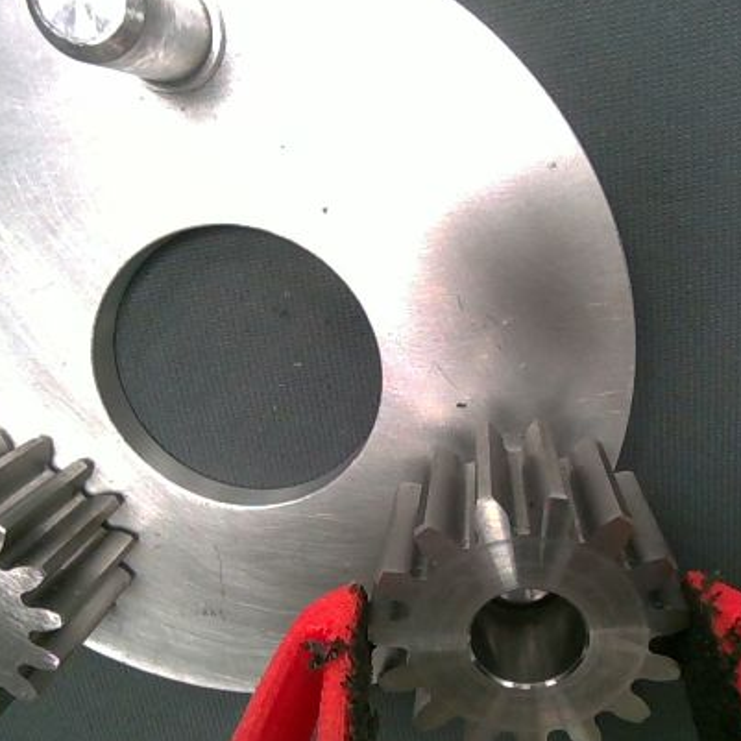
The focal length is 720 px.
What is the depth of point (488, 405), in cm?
12.3
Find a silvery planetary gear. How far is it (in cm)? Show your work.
Pixel: (536, 651)
Endpoints: (379, 570), (687, 611)
Size in pixels = sqrt((687 - 379)**2 + (611 - 570)**2) = 311 px
True size ~ 3.8 cm
Distance from the camera = focal length * true size / size in pixels = 720 * 3.8 / 311 = 8.8 cm
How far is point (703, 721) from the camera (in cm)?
8.6
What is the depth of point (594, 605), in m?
0.087
